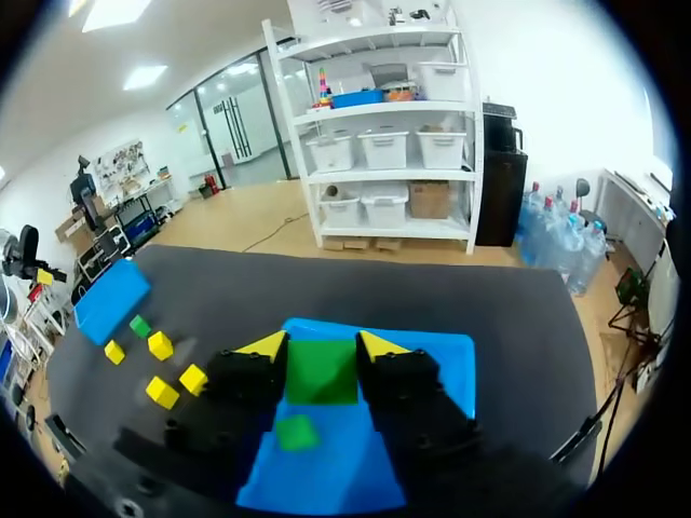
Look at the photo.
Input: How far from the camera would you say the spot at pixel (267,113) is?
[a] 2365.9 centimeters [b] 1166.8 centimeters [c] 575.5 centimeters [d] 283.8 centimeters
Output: [d]
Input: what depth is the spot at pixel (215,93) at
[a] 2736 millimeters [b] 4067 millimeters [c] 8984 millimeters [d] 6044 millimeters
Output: [a]
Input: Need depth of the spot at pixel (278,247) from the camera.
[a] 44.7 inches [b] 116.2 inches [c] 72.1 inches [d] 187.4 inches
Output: [c]
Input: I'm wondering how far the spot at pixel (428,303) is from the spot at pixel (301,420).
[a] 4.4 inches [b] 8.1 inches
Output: [b]
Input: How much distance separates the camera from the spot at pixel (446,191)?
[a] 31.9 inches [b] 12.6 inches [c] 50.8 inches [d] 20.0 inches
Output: [c]
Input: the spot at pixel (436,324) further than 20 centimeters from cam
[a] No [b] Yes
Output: [b]
